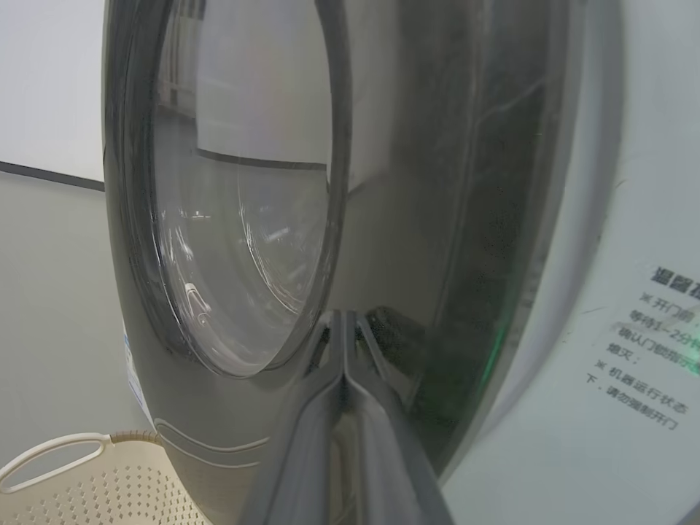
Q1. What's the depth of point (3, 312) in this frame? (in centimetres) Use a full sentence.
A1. The camera is separated from point (3, 312) by 63.9 centimetres.

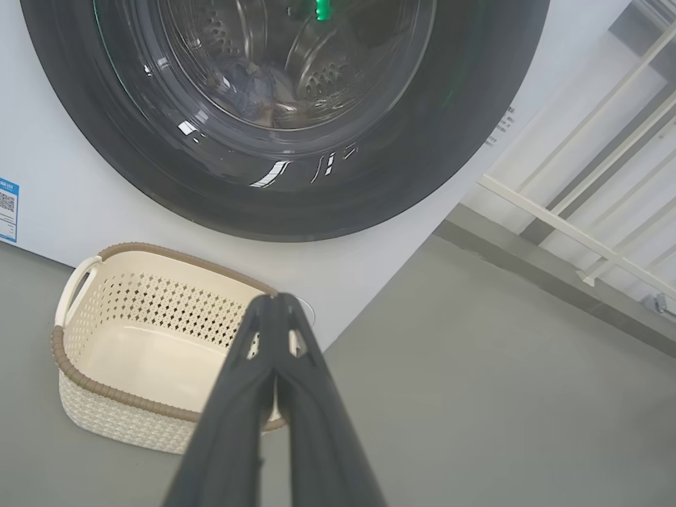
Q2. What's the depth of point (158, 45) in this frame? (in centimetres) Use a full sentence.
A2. The camera is separated from point (158, 45) by 37.2 centimetres.

